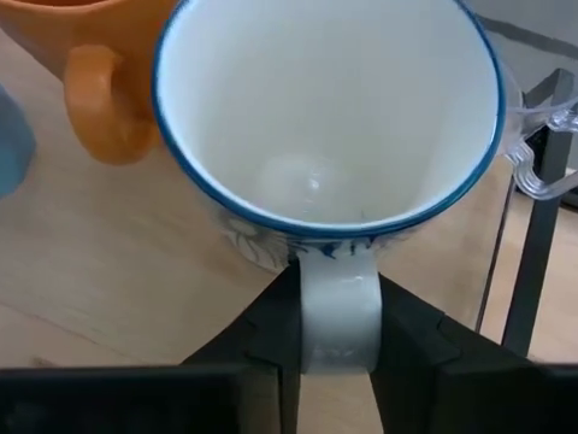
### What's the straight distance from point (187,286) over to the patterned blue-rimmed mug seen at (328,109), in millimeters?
106 millimeters

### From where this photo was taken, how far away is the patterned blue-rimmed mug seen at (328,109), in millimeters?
128 millimeters

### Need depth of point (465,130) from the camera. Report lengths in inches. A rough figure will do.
4 inches

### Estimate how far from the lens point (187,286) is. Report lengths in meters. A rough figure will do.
0.18 meters

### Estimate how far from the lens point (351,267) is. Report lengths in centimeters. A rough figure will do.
9 centimeters

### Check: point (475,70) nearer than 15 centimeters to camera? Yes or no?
Yes

